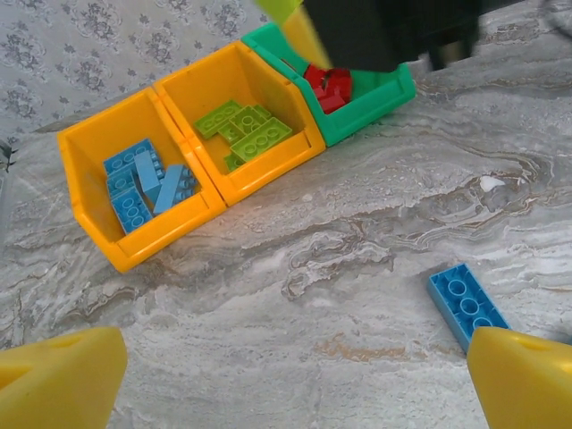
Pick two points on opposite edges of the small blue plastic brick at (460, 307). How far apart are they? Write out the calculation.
Real size ≈ 3.6 cm
Edge pixels: (444, 318), (485, 292)
Apparent size = sqrt((485 - 444)^2 + (318 - 292)^2) = 49 px
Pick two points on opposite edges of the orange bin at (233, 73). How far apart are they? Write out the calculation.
Real size ≈ 12.7 cm
Edge pixels: (184, 148), (298, 89)
Apparent size = sqrt((298 - 184)^2 + (148 - 89)^2) = 128 px
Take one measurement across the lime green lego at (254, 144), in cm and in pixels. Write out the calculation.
Real size ≈ 6.4 cm
Edge pixels: (237, 156), (285, 124)
Apparent size = sqrt((285 - 237)^2 + (156 - 124)^2) = 58 px
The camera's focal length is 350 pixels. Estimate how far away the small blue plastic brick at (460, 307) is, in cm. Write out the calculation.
Distance from the camera = focal length * real size / apparent size = 350 * 3.6 / 49 = 25.7 cm
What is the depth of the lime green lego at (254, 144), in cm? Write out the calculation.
Distance from the camera = focal length * real size / apparent size = 350 * 6.4 / 58 = 38.6 cm
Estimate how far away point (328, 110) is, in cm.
39.0
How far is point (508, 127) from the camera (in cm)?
37.1
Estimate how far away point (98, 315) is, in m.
0.34
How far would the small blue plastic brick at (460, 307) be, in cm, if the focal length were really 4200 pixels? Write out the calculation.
Distance from the camera = focal length * real size / apparent size = 4200 * 3.6 / 49 = 308.6 cm
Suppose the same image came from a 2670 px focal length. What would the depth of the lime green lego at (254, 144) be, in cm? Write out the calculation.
Distance from the camera = focal length * real size / apparent size = 2670 * 6.4 / 58 = 294.6 cm
